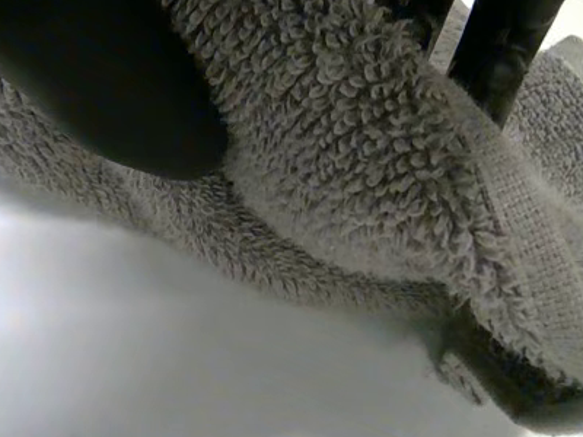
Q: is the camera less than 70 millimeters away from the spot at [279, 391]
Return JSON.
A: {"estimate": false}
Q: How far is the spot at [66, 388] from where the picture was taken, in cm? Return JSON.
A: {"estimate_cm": 12.1}
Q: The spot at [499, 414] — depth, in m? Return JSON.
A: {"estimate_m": 0.178}
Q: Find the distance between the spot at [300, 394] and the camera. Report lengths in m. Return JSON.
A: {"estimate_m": 0.149}
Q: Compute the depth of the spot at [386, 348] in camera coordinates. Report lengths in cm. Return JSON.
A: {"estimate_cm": 17.1}
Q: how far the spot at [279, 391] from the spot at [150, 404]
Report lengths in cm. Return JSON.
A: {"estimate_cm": 3.4}
